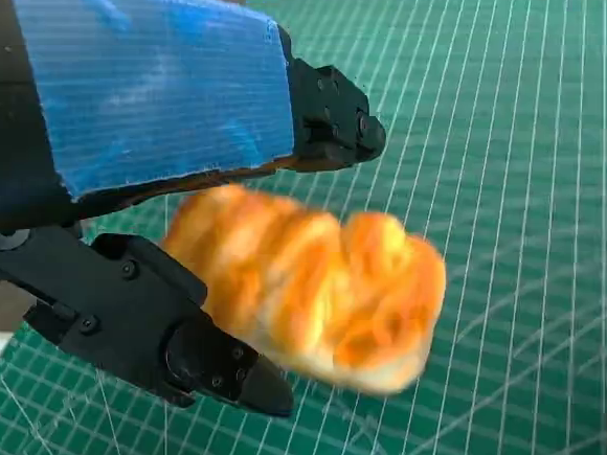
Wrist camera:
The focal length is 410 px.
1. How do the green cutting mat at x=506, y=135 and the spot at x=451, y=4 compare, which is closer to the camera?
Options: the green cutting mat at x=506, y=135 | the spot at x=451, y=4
the green cutting mat at x=506, y=135
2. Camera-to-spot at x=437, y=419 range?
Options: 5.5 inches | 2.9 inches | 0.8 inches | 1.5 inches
5.5 inches
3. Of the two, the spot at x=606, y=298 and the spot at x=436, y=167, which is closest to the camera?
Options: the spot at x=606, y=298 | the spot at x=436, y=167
the spot at x=606, y=298
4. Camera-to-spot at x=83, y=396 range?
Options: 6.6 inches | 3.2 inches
6.6 inches
